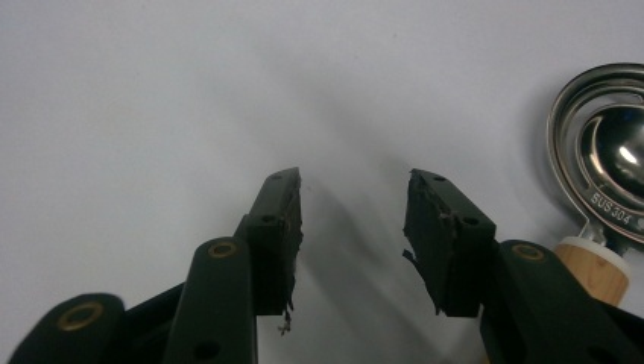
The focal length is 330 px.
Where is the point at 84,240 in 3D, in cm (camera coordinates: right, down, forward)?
(-8.5, 2.1, 11.8)

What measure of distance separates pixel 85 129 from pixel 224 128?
5.5cm

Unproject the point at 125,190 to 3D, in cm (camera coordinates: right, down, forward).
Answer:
(-7.4, 0.3, 12.4)

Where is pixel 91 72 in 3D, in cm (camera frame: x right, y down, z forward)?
(-9.7, -4.6, 13.9)

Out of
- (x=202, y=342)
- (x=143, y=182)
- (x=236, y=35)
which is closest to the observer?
(x=202, y=342)

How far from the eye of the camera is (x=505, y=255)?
67 millimetres

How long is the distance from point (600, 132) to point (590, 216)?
32mm

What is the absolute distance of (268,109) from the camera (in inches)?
5.32

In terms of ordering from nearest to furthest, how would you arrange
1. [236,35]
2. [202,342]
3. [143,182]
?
1. [202,342]
2. [143,182]
3. [236,35]

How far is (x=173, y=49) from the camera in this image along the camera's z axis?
143 mm

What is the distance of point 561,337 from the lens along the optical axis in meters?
0.048

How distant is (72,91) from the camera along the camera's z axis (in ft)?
0.445

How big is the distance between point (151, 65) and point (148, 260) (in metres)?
0.082

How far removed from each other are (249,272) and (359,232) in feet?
0.208

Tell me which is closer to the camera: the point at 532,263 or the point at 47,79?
the point at 532,263

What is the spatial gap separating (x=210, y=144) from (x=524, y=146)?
0.126 m

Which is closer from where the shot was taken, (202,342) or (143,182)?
(202,342)

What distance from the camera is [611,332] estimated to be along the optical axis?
5.0 centimetres

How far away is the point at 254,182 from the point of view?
126 millimetres

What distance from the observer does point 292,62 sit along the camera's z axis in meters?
0.142

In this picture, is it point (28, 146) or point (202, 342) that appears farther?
point (28, 146)

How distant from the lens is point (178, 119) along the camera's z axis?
133 millimetres

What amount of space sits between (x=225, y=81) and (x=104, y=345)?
11.2cm
